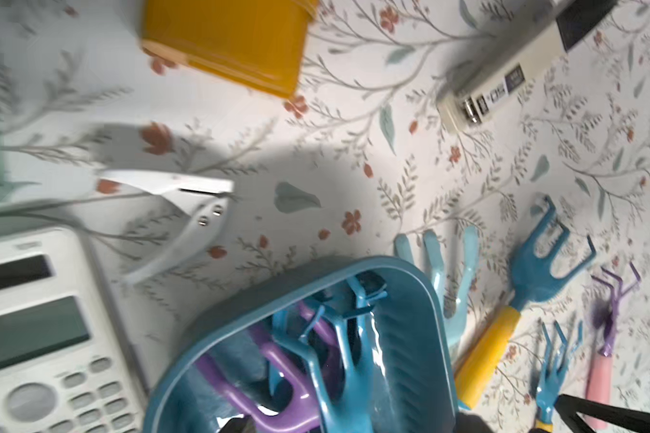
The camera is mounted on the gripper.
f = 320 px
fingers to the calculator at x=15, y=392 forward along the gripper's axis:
4.1 cm.
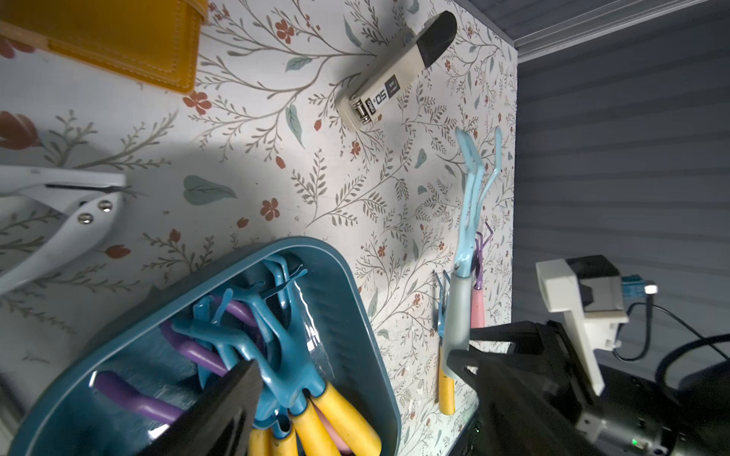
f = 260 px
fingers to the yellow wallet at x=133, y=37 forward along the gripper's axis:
9.1 cm.
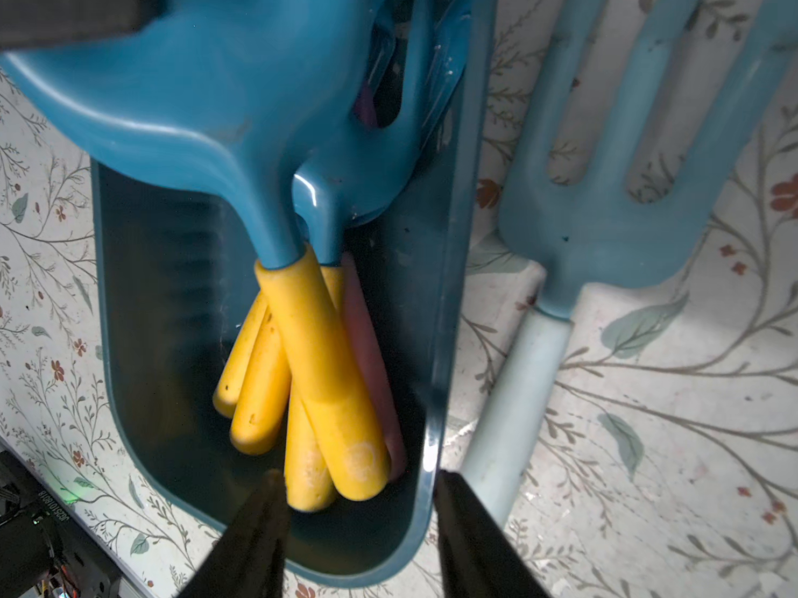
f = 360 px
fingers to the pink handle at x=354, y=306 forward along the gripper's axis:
7.3 cm.
